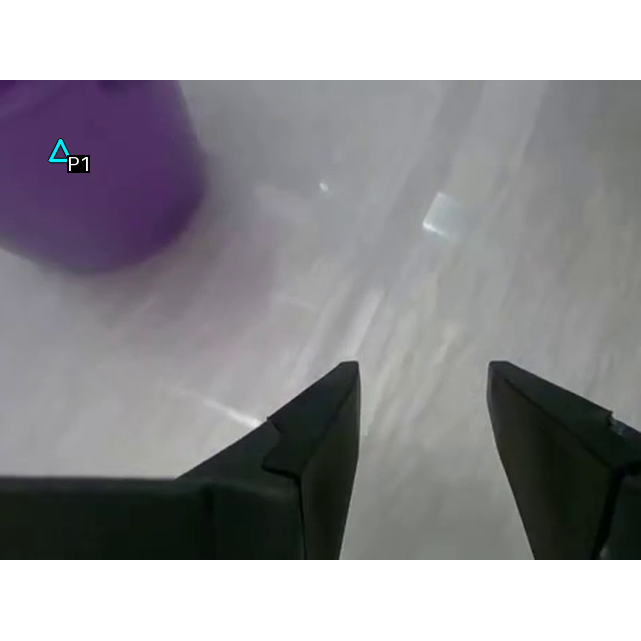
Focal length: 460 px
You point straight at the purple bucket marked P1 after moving 11.6cm to the left and 5.4cm up.
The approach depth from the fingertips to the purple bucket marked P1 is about 6.1cm.
